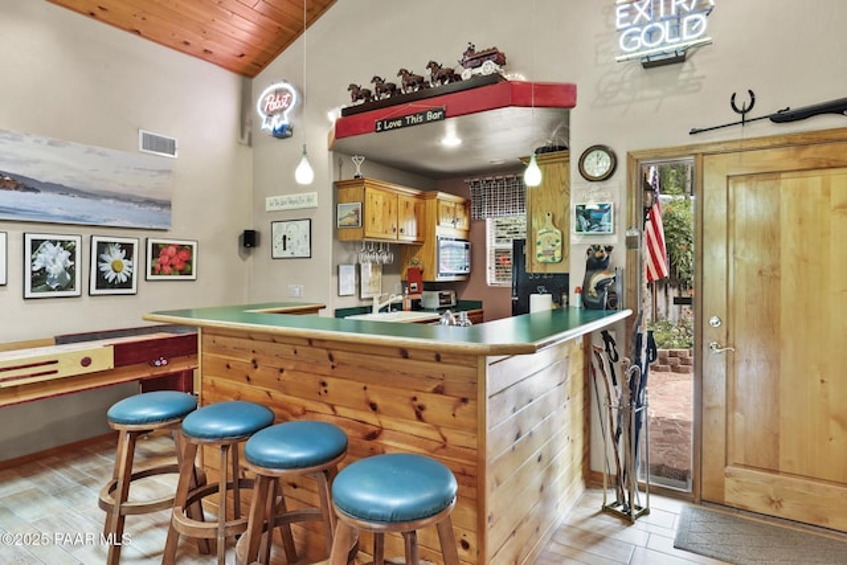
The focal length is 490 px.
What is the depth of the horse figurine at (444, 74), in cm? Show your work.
Edge pixels: (426, 66), (461, 80)
True size ≈ 29.6 cm
Size in the image = √((461 - 426)² + (80 - 66)²) = 38 px
Depth = focal length × true size / size in the image = 490 × 29.6 / 38 = 381.7 cm
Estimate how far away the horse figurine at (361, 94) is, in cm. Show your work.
Edge pixels: (348, 91), (372, 91)
True size ≈ 20.8 cm
Size in the image = 372 - 348 = 24 px
Depth = focal length × true size / size in the image = 490 × 20.8 / 24 = 424.7 cm
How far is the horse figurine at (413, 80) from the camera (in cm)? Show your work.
Edge pixels: (401, 82), (428, 82)
True size ≈ 22.5 cm
Size in the image = 428 - 401 = 27 px
Depth = focal length × true size / size in the image = 490 × 22.5 / 27 = 408.3 cm
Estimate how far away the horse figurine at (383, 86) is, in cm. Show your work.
Edge pixels: (373, 89), (398, 89)
True size ≈ 20.6 cm
Size in the image = 398 - 373 = 25 px
Depth = focal length × true size / size in the image = 490 × 20.6 / 25 = 403.8 cm
